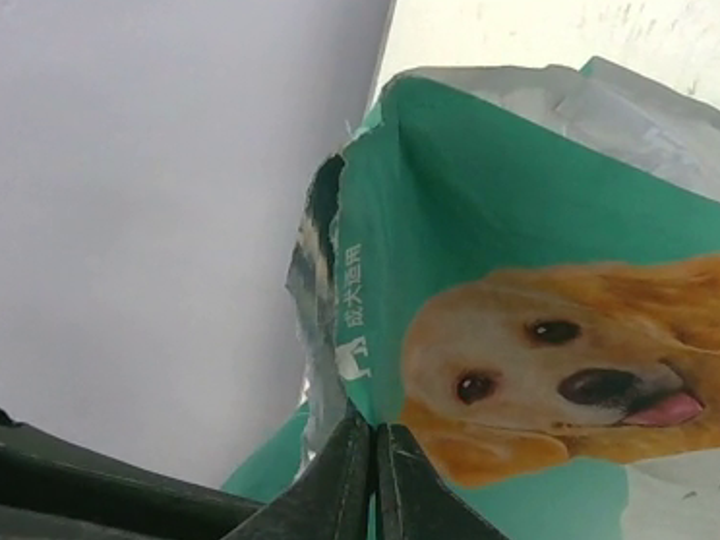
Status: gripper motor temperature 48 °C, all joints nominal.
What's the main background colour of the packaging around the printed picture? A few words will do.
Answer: Teal green
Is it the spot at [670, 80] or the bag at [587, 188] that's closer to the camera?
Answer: the bag at [587, 188]
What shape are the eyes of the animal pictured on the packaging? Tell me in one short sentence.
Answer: The eyes are roughly oval.
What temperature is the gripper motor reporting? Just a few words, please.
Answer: 48 °C
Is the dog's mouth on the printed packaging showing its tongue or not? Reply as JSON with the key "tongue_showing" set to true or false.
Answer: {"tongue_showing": true}
